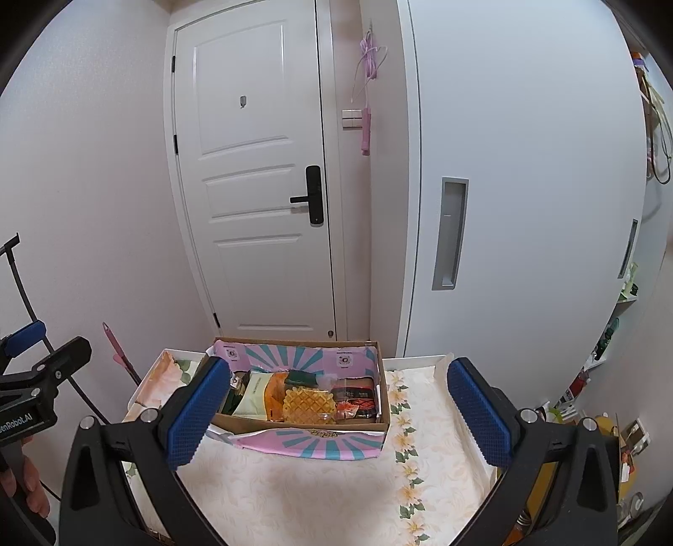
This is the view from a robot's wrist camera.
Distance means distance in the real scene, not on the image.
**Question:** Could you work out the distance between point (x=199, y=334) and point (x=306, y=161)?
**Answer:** Best guess: 45 inches.

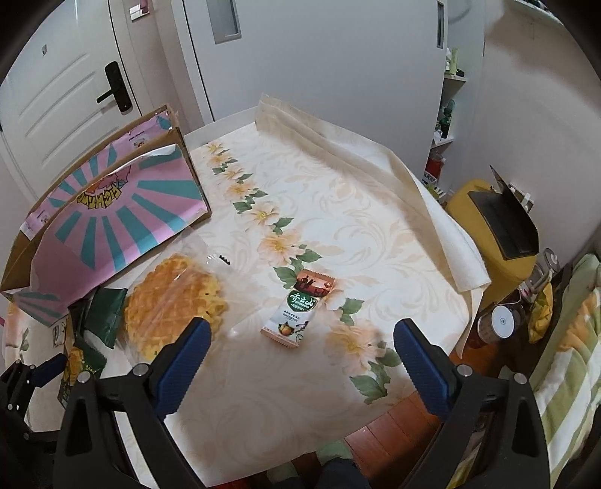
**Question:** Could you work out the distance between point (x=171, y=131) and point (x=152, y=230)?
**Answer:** Best guess: 4 inches.

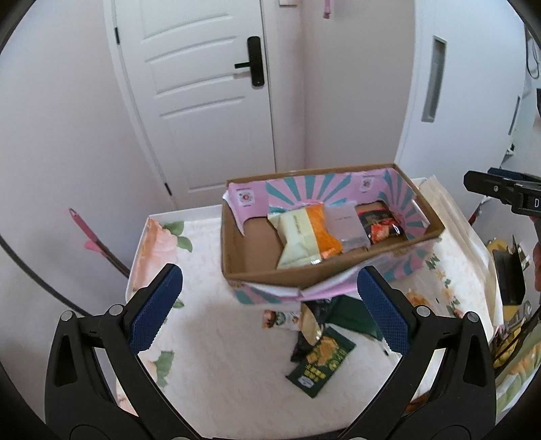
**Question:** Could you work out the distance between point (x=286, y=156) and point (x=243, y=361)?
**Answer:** Best guess: 46 inches.

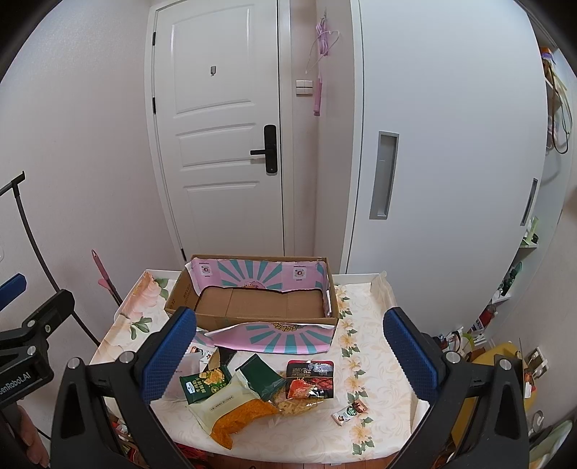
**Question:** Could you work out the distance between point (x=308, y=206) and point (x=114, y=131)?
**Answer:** Best guess: 47 inches.

